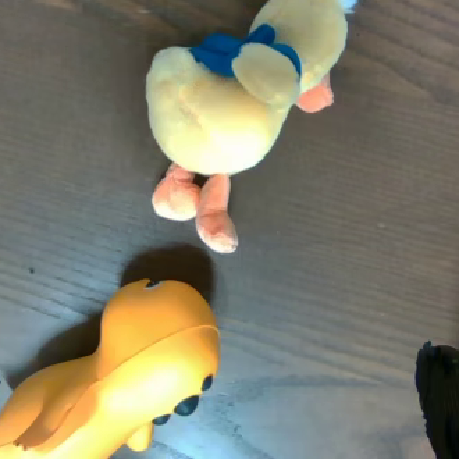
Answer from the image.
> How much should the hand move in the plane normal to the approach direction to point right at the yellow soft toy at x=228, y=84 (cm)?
right 1.2 centimeters / up 3.3 centimeters
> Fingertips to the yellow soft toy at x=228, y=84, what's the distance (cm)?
14.4 centimeters
